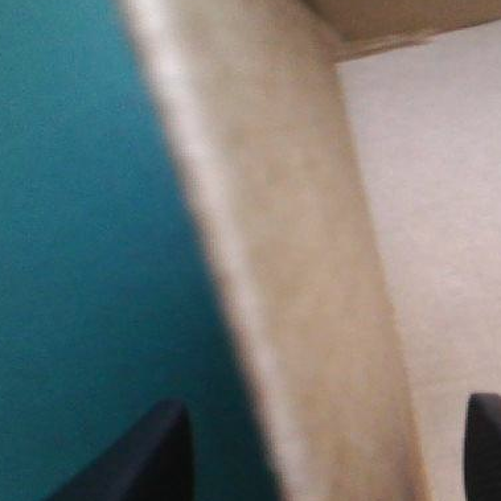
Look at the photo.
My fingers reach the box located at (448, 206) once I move 2.7 cm right, 3.4 cm up and 4.1 cm forward.
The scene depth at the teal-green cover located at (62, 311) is 15.2 cm.
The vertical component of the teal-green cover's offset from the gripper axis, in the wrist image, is 1.0 cm up.
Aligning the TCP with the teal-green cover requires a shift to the left.
